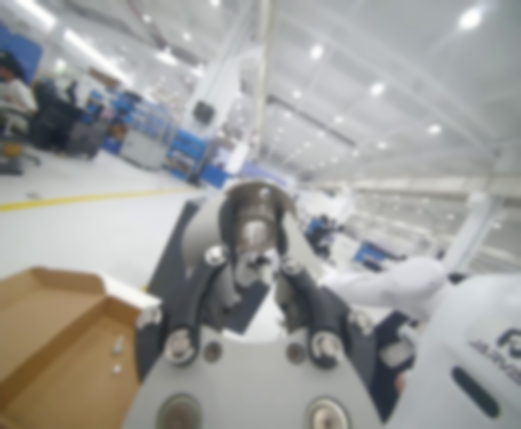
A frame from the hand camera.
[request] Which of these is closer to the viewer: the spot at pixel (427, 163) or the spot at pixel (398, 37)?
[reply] The spot at pixel (398, 37).
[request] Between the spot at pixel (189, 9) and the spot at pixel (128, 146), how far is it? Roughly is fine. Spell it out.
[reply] Three hundred ninety-seven centimetres.
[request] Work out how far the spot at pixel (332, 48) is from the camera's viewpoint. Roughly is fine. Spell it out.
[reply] Four hundred forty centimetres.
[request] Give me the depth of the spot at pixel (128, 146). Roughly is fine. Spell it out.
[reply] Five hundred forty-nine centimetres.
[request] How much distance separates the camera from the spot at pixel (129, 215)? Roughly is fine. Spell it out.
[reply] Two hundred seventy-three centimetres.
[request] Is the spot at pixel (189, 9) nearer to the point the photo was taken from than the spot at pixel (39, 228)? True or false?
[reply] False.
